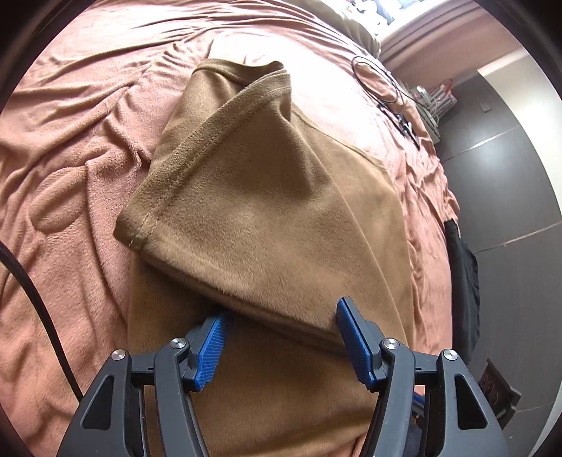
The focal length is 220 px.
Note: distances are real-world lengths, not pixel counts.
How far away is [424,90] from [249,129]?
5.048ft

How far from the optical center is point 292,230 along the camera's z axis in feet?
0.407

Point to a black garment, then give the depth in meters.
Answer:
(464, 274), 0.368 meters

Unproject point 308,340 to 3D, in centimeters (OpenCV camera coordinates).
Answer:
(1.5, 5.6, 11.6)

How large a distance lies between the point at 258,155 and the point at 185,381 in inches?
4.51

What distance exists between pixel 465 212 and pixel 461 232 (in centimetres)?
13.8

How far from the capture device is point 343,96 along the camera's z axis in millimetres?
317

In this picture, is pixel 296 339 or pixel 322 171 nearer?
pixel 296 339

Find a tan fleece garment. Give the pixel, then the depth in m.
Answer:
[267,211], 0.118 m

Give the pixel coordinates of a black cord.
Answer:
(32, 292)

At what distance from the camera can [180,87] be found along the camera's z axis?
0.507ft

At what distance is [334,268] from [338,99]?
0.311m

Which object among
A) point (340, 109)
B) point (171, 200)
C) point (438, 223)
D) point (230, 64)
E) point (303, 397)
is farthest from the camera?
point (438, 223)

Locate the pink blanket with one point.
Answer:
[70, 148]

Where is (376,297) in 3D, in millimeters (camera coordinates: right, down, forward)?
(71, 40, 148)

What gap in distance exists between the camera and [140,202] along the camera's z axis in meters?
0.078

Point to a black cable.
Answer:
[386, 88]

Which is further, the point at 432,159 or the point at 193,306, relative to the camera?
the point at 432,159

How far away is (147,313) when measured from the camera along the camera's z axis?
0.088m

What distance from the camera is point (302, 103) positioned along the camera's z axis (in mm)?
234

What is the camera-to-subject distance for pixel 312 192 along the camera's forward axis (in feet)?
0.453

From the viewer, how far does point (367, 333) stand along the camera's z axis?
0.269 feet
